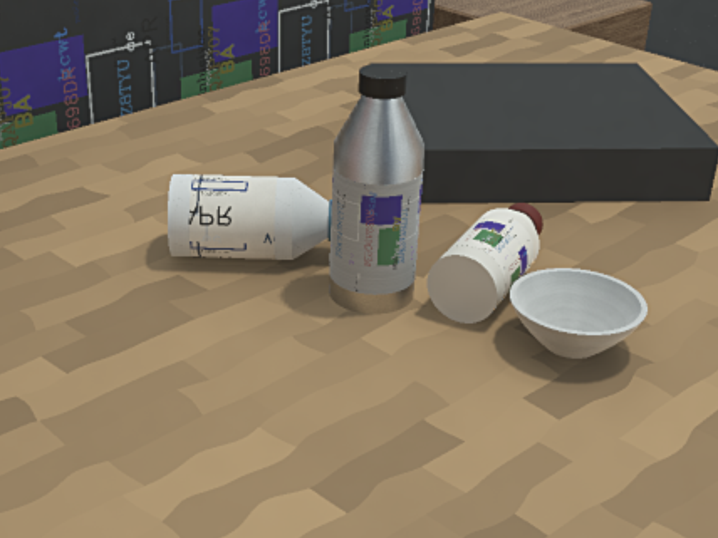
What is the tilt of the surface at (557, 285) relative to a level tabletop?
about 58 deg
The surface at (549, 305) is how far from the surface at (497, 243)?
about 5 centimetres
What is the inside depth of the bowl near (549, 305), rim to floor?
about 3 centimetres
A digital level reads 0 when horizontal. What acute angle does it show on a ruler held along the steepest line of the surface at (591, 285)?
about 60 deg
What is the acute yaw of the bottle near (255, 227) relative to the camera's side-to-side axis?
about 0 deg
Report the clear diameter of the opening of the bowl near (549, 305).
about 8 centimetres
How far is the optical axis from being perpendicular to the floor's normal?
about 28 deg
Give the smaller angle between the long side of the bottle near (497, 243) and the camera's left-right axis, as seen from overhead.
about 63 deg
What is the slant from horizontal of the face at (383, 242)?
about 90 deg
